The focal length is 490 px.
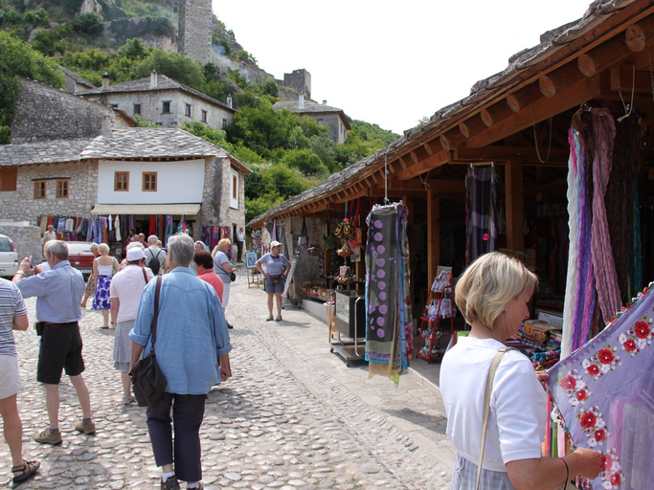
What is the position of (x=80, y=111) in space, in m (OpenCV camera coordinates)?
(-14.33, -7.78, 28.55)

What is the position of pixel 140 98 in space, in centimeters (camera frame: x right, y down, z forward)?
(-1592, -1253, 4171)

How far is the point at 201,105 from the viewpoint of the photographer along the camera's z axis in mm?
43209

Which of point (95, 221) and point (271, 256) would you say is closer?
point (271, 256)

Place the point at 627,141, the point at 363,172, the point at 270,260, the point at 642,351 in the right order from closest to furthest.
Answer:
the point at 642,351, the point at 627,141, the point at 363,172, the point at 270,260

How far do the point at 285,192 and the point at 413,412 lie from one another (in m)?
32.2

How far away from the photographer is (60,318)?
4119 mm

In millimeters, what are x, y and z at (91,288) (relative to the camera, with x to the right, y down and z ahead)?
(-5341, 988, 11109)

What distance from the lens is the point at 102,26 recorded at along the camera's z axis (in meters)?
63.3

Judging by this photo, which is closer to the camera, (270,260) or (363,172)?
(363,172)

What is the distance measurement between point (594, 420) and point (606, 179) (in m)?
1.53

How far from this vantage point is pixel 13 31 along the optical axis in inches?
2181

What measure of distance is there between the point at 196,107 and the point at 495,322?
44633 millimetres

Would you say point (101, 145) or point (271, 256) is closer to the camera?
point (271, 256)

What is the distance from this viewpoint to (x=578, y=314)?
3023 millimetres

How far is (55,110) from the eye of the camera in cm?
2929

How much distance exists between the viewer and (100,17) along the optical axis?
63.6 m

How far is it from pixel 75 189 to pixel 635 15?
25699 mm

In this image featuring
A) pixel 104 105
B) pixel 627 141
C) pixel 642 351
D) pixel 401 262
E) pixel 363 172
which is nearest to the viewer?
pixel 642 351

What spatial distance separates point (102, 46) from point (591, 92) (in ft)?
231

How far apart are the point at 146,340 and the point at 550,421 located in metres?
2.62

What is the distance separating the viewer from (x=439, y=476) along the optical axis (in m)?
3.54

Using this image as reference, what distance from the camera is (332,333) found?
27.3 ft
